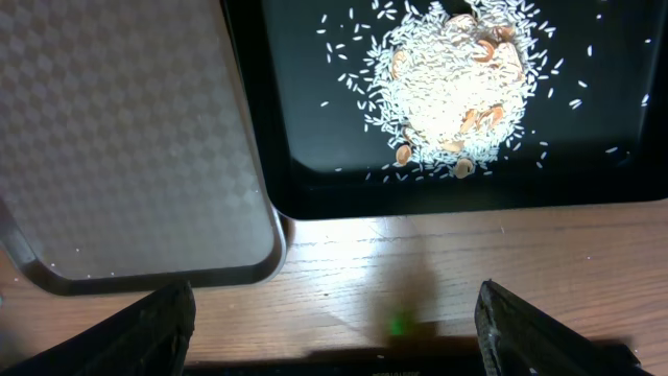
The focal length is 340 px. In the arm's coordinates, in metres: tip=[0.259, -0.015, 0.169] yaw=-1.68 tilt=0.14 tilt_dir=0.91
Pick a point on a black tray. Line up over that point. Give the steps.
Black tray: at (314, 140)
Going straight down, the gripper lands at: (360, 151)
Error right in the picture ≈ -0.036 m
Error up in the picture ≈ 0.007 m
Picture right, in the arm's axes = (cos(yaw), sin(yaw)) = (cos(-1.68), sin(-1.68)) = (-0.109, -0.994)
Picture up, in the arm's axes = (-sin(yaw), cos(yaw)) = (0.994, -0.109)
Move = error right * picture right + error up * picture up = -0.036 * (-0.109, -0.994) + 0.007 * (0.994, -0.109) = (0.011, 0.035) m
Goal = tip + move = (0.259, -0.015) + (0.011, 0.035) = (0.270, 0.020) m
Length of the move = sqrt(0.011^2 + 0.035^2) = 0.037 m
Lined up to begin with (within 0.02 m)? 0.037 >= 0.02, so no
